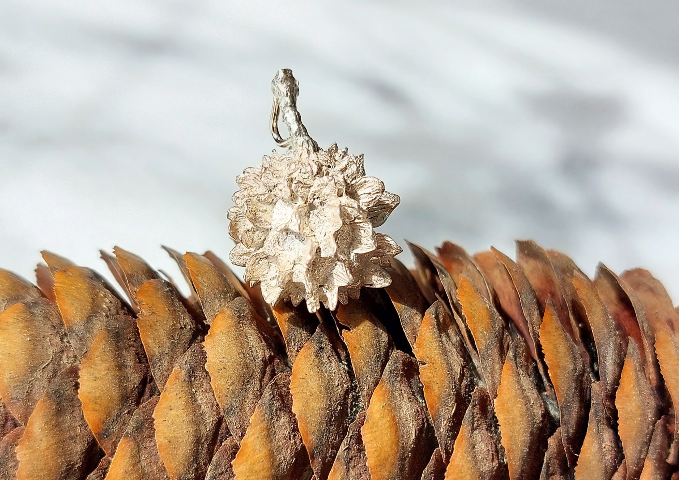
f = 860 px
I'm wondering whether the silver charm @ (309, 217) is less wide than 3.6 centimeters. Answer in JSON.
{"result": true}
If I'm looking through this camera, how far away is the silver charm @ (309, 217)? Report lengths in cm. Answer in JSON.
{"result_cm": 7.8}
